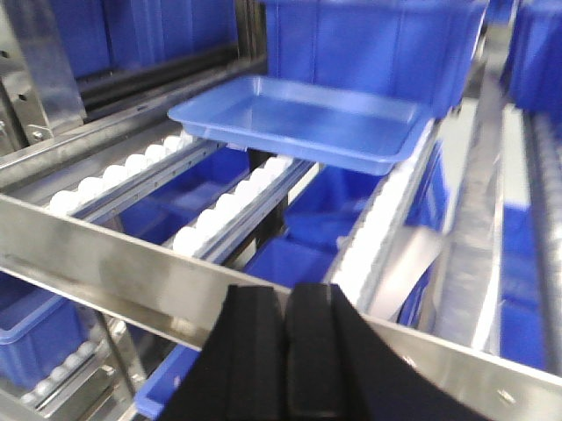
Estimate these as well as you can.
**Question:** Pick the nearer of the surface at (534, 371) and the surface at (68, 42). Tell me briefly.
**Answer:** That would be the surface at (534, 371).

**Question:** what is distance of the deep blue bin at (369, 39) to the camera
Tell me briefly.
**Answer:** 68.1 centimeters from the camera.

